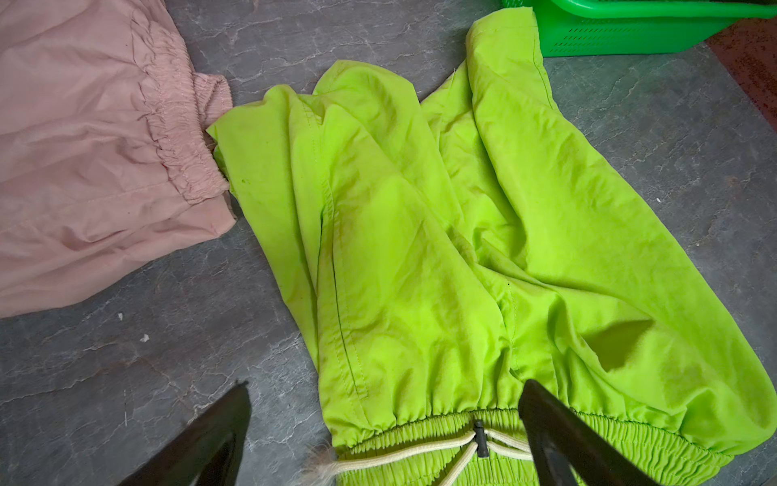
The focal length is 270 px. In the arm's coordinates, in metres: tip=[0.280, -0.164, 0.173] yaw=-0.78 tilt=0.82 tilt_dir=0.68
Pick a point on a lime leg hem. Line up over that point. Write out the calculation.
Lime leg hem: at (219, 139)
Spot straight below the gripper: (362, 368)
Offset right in the image ≈ -0.138 m
Offset up in the image ≈ 0.186 m
Image right, in the arm's axes = (cos(yaw), sin(yaw)) = (cos(-0.78), sin(-0.78)) = (0.711, -0.703)
Image up, in the arm's axes = (-sin(yaw), cos(yaw)) = (0.703, 0.711)
Move = offset right * image right + offset up * image up = -0.138 * (0.711, -0.703) + 0.186 * (0.703, 0.711) = (0.033, 0.229) m
Goal = tip + move = (0.280, -0.164) + (0.033, 0.229) = (0.313, 0.065) m
Length of the move = sqrt(0.033^2 + 0.229^2) = 0.231 m
Lined up before moving (within 0.02 m)? 0.231 >= 0.02, so no
